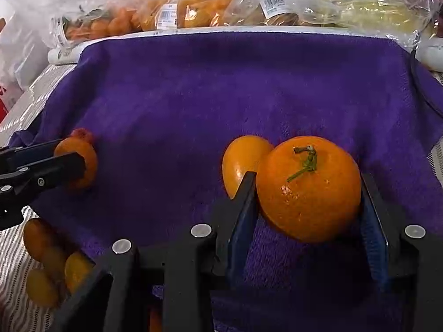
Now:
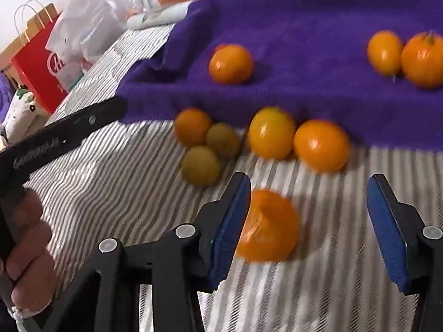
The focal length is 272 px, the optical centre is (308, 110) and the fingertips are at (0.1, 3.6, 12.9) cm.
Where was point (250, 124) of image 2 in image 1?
[66, 267]
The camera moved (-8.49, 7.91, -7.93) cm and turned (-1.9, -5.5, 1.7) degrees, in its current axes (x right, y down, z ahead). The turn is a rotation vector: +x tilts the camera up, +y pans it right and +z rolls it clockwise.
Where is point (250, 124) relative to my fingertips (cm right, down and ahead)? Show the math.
In image 1: (66, 267)
Lens distortion: too large to triangulate
Depth by eye: about 18.3 cm
Right of the camera = (x - centre x) * depth / focal length = (250 - 308) * 18.3 / 272 = -3.9 cm
Down from the camera = (y - centre y) * depth / focal length = (124 - 110) * 18.3 / 272 = 0.9 cm
Offset = (right, down, depth) - fingertips = (-3.9, 0.9, 18.3) - (0.1, 3.6, 12.9) = (-4.0, -2.7, 5.4) cm
Would the fingertips close on that exact spot? no
